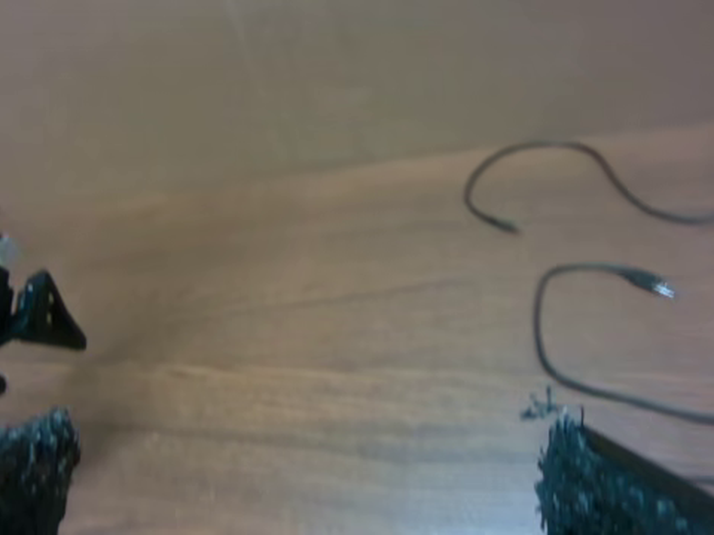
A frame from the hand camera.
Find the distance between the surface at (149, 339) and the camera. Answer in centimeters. 57.7 cm.
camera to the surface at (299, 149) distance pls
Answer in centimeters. 75.5 cm.
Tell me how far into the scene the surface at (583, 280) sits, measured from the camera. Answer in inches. 19.7 in.
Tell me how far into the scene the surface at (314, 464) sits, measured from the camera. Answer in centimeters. 42.0 cm.
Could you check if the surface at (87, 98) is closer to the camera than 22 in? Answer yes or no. No.
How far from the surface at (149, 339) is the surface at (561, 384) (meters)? 0.456 m.
